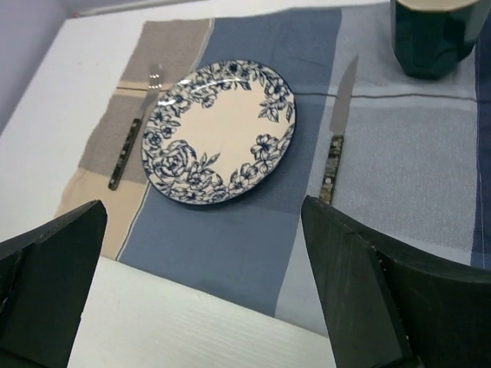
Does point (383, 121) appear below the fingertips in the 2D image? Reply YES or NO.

NO

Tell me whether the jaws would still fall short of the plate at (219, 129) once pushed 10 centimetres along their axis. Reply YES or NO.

YES

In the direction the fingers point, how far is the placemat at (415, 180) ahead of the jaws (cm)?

about 11.6 centimetres

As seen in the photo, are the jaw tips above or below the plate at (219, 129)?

below

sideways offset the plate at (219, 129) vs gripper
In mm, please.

right 13 millimetres

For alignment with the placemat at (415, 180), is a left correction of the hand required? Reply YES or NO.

NO

